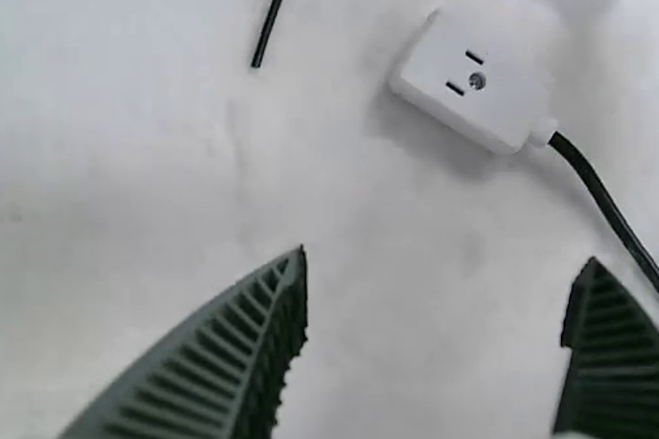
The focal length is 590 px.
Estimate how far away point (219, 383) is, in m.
0.090
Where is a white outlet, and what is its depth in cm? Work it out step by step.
Location: (489, 99)
Edge pixels: (412, 47), (548, 136)
Span in pixels = √((548 - 412)² + (136 - 47)²) = 163 px
True span ≈ 5.4 cm
Distance from the camera = focal length × true span / span in pixels = 590 × 5.4 / 163 = 19.5 cm
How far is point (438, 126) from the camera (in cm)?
19.5
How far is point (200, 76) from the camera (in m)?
0.189
